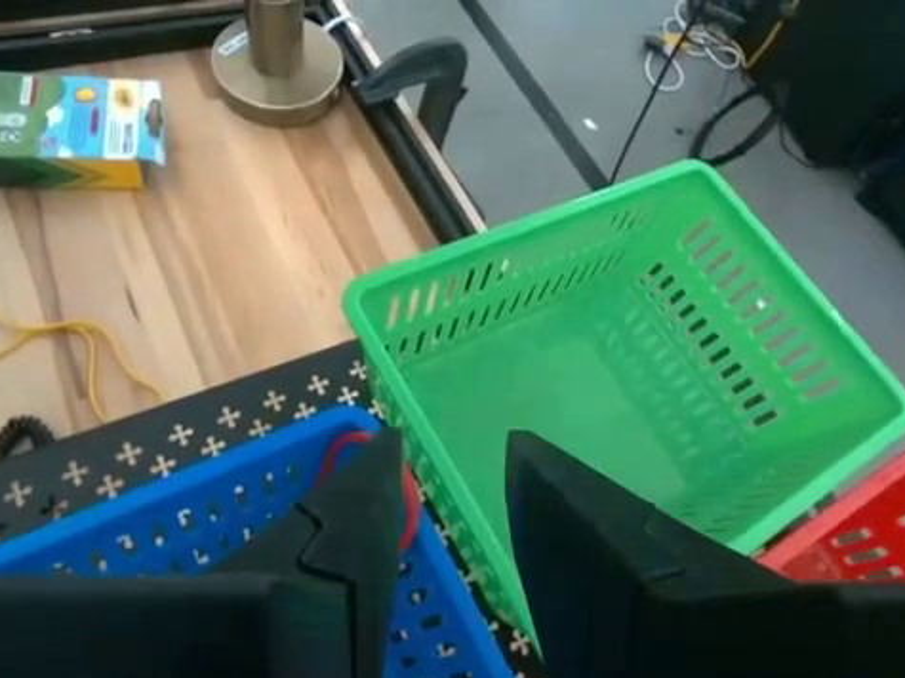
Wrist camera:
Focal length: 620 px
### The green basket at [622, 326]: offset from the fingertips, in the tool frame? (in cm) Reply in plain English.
You'd move 7.9cm to the right, 2.6cm down and 14.7cm forward.

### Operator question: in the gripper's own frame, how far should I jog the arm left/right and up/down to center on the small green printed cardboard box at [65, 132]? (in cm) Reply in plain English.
Shift 22.2cm to the left and 4.7cm up.

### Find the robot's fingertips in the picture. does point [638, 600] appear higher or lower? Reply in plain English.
Point [638, 600] is lower in the picture.

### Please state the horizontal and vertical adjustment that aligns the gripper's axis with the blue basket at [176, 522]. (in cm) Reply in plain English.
Go 6.6cm to the left and 3.5cm down.

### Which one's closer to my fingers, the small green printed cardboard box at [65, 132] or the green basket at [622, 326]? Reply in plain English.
It would be the green basket.

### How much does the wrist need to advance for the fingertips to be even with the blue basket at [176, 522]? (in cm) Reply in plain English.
Approximately 2.7cm.

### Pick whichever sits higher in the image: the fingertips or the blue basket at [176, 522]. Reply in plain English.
The fingertips are higher in the image.

